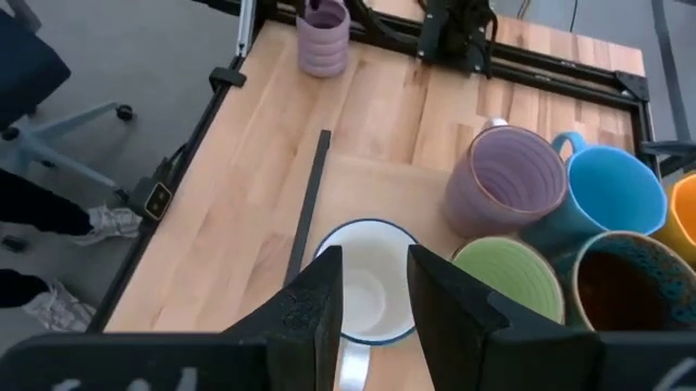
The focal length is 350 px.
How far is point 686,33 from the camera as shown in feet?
7.201

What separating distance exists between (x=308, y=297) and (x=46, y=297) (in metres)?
1.339

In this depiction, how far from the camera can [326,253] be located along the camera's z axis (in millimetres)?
97

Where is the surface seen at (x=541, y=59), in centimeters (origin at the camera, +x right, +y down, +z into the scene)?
(38.9, -27.3, 69.2)

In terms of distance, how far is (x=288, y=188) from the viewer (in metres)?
0.538

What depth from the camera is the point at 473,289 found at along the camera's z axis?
2.96 inches

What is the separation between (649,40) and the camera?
2134 mm

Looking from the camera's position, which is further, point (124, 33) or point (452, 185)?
point (124, 33)

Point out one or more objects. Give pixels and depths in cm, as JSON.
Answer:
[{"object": "white mug", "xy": [364, 295], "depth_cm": 32.7}]

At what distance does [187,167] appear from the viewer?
533 millimetres

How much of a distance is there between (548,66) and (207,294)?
0.737m

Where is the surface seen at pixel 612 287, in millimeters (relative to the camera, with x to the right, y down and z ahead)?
(225, 75, 293)

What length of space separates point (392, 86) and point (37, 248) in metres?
1.319

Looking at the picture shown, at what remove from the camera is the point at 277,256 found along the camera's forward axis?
0.491 meters

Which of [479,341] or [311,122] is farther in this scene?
[311,122]

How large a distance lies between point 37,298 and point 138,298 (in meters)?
0.888

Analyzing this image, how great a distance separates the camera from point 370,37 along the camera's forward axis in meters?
0.674

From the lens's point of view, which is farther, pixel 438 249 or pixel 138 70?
pixel 138 70
